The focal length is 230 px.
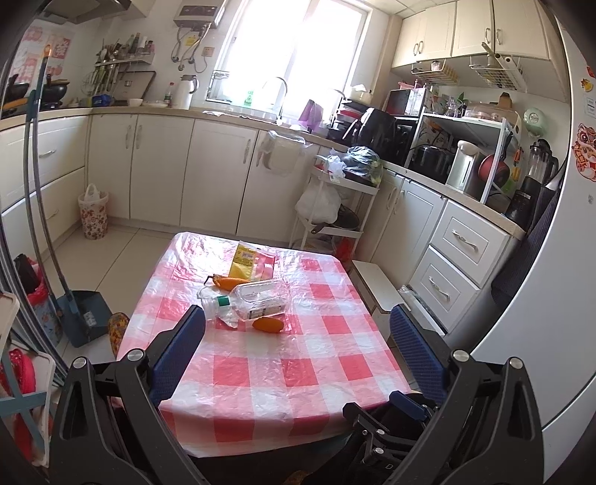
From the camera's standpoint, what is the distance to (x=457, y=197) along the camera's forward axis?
75.7 centimetres

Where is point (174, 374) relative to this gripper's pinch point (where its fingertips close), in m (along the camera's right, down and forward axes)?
(-0.050, 0.020, -0.057)

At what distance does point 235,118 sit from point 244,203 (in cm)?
50.4

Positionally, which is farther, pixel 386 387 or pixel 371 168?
pixel 371 168

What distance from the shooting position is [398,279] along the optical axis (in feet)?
3.46

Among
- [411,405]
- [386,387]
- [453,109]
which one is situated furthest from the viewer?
[453,109]

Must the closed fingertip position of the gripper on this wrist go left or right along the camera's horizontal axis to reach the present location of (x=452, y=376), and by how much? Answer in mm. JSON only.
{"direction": "right", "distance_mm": 57}

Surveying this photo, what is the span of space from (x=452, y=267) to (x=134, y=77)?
2.33 m

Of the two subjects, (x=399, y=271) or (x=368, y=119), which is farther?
(x=368, y=119)

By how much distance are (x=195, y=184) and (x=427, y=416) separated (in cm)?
139.7

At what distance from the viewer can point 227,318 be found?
39.5 cm

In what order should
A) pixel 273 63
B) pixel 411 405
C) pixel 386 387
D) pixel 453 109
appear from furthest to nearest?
pixel 273 63 → pixel 453 109 → pixel 386 387 → pixel 411 405

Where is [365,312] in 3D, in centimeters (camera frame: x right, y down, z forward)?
(16.9, 17.1, 52.6)

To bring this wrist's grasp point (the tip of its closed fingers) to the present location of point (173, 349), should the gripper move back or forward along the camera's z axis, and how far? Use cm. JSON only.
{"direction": "back", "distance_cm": 5.5}

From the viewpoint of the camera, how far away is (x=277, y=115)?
60.58 inches

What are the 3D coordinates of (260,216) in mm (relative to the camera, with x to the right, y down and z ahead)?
(-222, -162, 1395)

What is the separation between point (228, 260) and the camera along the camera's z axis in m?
0.57

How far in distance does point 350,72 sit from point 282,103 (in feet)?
2.26

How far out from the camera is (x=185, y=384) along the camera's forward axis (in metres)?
0.25

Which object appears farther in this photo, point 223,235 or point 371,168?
point 223,235

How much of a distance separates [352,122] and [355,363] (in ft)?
4.96

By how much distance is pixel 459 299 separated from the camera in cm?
69.4

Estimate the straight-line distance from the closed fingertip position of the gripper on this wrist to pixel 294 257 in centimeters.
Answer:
54.2

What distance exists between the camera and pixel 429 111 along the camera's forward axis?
1.14 meters

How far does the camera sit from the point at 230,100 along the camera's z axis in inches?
59.90

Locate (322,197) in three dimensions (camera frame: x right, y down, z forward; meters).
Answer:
(0.136, -0.233, 1.158)

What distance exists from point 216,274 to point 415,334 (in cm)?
48.4
